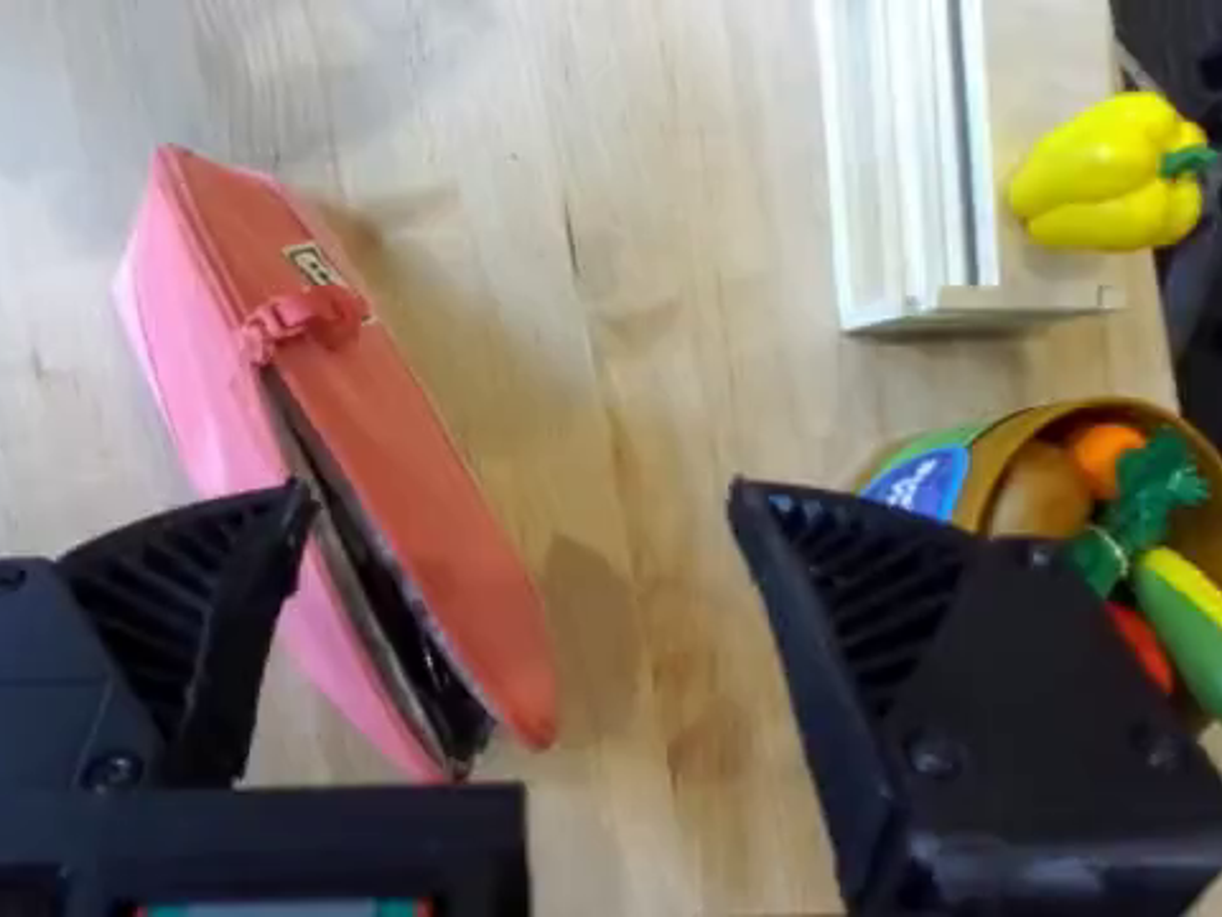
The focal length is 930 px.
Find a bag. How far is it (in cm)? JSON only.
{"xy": [327, 436], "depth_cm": 27.3}
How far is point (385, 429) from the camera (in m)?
0.290
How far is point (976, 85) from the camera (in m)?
0.393
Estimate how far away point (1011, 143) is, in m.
0.392
